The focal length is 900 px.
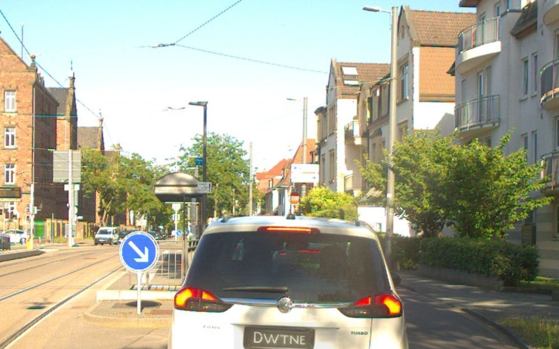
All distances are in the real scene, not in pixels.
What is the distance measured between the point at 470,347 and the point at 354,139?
52.2 meters

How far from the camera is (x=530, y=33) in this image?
113ft

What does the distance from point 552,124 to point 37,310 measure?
2014cm

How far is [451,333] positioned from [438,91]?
1478 inches

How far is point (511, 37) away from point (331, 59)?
3537 cm

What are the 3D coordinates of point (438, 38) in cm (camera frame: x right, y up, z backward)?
(886, 724, -5121)

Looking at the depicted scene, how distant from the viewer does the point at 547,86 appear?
29512mm

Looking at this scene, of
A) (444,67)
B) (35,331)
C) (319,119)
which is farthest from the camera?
(319,119)

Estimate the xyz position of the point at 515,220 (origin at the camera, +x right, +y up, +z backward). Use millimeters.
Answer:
(7564, -1415, -29109)

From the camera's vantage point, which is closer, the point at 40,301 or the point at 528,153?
the point at 40,301

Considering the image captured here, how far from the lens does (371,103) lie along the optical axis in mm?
64253

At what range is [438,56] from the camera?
50.8 m

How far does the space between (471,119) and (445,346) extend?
2784cm

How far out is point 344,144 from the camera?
6748 centimetres

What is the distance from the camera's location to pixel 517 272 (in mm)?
23542

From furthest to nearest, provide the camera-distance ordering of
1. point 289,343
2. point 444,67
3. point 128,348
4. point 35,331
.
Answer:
point 444,67
point 35,331
point 128,348
point 289,343

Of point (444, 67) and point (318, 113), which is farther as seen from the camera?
point (318, 113)

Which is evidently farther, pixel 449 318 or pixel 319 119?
pixel 319 119

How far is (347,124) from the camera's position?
67740 mm

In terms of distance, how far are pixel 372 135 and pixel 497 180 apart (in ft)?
106

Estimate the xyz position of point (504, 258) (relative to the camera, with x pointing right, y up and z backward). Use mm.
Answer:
(5858, -2115, -23681)

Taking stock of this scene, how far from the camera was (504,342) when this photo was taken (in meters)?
13.4

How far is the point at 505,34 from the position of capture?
117 ft
